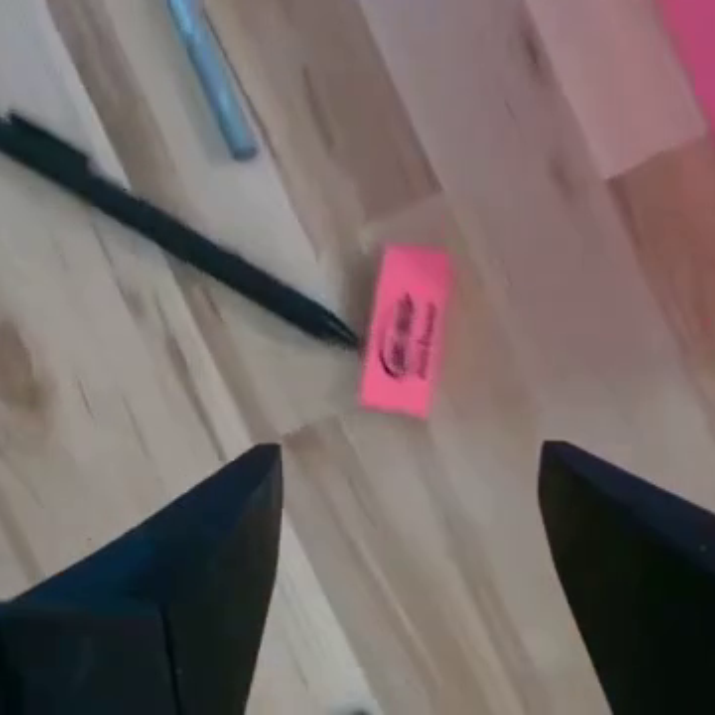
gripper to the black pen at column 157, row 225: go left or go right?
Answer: Left.
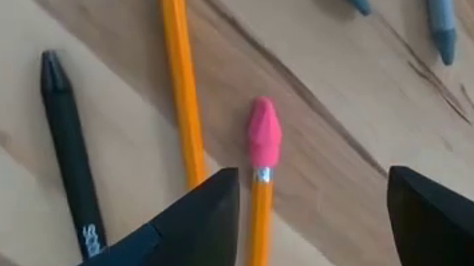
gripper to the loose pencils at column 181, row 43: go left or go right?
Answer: Left.
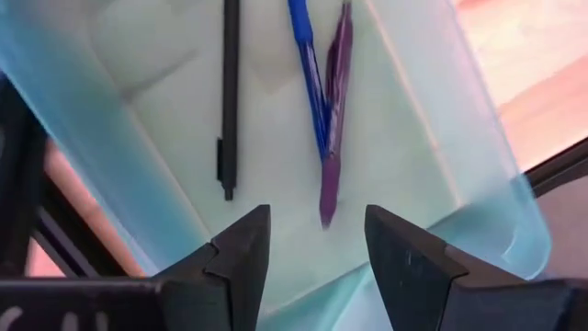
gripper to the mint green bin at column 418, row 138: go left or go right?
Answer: Right.
